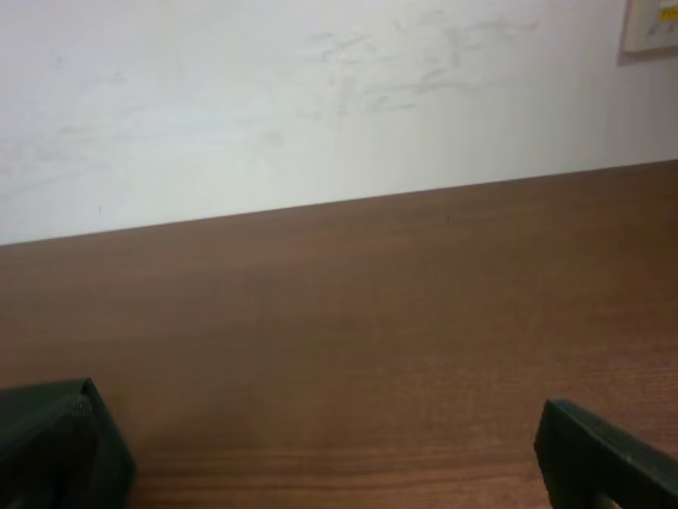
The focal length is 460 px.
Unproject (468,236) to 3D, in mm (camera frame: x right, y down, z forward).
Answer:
(139, -19, 503)

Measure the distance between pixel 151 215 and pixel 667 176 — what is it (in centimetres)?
66.9

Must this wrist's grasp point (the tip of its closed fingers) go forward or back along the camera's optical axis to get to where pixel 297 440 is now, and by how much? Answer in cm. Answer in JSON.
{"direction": "forward", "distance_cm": 20.5}

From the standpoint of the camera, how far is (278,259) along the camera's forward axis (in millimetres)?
511

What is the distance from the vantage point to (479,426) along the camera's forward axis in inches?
11.58

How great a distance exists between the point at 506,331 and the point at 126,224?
529 millimetres

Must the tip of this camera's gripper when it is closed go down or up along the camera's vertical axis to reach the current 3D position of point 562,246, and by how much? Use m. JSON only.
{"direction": "up", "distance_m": 0.042}

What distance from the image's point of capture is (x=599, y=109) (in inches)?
22.71

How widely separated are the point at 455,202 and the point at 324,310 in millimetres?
255

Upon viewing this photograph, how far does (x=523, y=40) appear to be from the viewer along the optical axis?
1.763 feet

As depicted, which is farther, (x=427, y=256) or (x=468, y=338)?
(x=427, y=256)

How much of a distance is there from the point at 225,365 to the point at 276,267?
0.149 meters

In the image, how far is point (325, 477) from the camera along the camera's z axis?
0.901 ft

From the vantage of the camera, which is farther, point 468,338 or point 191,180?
point 191,180

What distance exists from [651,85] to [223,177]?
0.541 metres

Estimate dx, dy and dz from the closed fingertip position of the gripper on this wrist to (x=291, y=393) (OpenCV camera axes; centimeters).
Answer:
(-3.0, 6.8, 24.2)

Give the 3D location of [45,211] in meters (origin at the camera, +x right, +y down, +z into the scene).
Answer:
(-0.421, -0.062, 0.632)

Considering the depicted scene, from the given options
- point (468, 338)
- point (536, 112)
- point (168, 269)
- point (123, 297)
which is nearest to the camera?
point (468, 338)

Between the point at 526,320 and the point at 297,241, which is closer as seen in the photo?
the point at 526,320

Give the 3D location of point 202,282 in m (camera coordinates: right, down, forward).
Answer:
(-0.148, 0.030, 0.491)

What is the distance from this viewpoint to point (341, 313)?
1.356 feet

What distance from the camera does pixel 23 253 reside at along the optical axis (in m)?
0.618

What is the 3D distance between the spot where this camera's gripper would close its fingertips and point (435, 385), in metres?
0.251

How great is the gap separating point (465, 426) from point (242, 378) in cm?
16.8

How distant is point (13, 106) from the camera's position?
0.560 m

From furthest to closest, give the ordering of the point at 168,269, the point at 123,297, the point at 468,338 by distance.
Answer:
the point at 168,269, the point at 123,297, the point at 468,338

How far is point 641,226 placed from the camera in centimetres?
47.6
